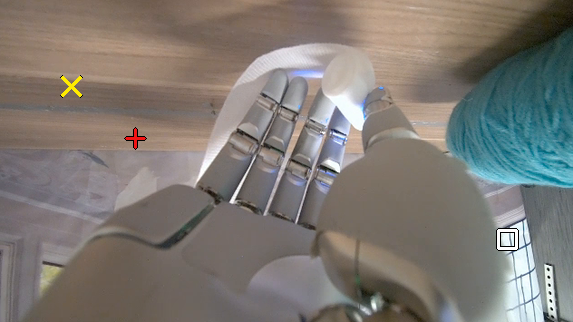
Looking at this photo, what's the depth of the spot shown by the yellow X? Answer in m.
That's 0.212 metres.
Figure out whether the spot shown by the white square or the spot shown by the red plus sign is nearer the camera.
Pretty sure it's the spot shown by the red plus sign.
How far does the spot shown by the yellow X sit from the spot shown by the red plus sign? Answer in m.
0.203 metres
